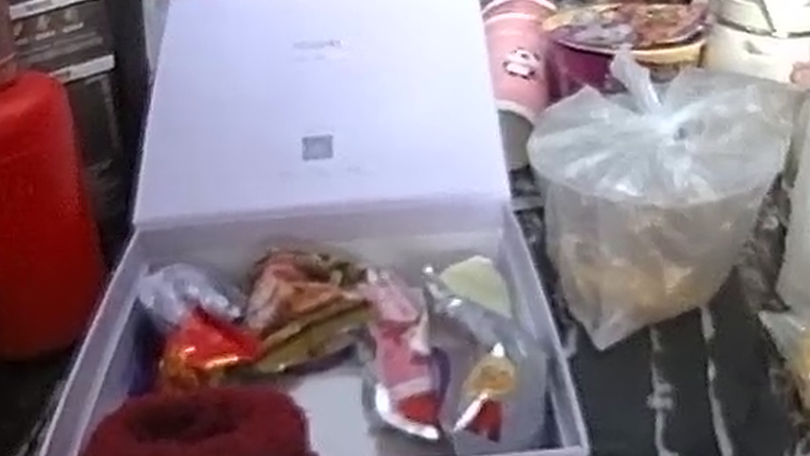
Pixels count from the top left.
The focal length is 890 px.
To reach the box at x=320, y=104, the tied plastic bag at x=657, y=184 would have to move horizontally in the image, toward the left.
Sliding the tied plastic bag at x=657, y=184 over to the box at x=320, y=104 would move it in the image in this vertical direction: up.
